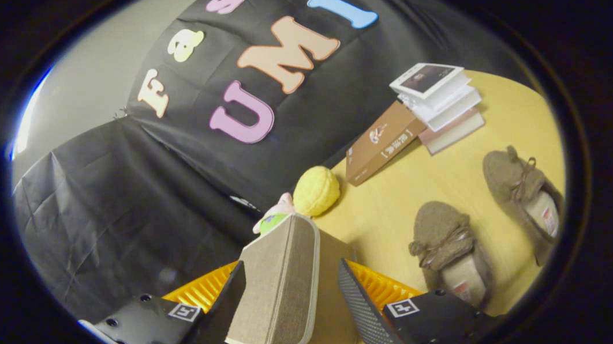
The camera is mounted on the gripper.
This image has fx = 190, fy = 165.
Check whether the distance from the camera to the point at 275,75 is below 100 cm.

Yep.

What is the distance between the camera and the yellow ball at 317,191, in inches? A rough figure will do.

21

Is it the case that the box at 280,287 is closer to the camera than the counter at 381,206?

Yep.

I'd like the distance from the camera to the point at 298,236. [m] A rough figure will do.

0.26

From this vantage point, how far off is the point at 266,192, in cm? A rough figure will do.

109

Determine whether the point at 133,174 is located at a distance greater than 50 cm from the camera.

Yep.

